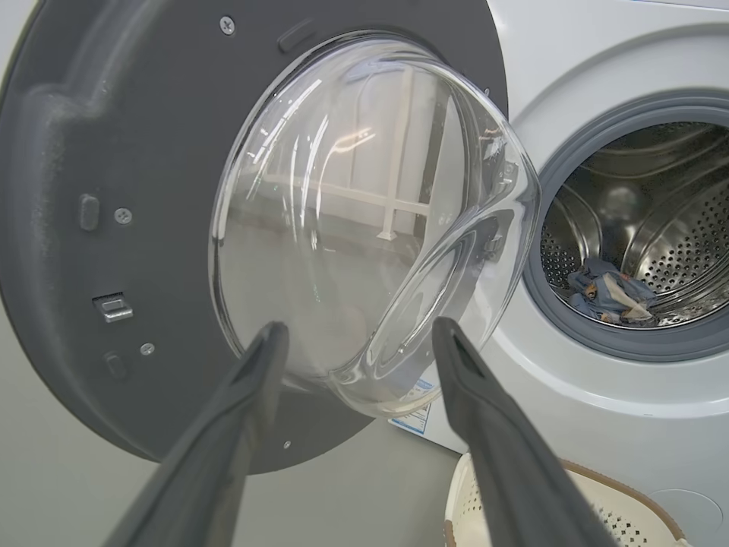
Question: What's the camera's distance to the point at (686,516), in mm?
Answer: Its depth is about 519mm.

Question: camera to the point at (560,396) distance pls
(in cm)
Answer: Approximately 54.4cm.

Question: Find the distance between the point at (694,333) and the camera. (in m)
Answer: The depth is 0.476m.

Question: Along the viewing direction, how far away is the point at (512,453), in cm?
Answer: I'd say 6.5cm.

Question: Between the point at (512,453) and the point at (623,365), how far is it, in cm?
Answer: 56.7cm

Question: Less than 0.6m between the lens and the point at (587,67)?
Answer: yes

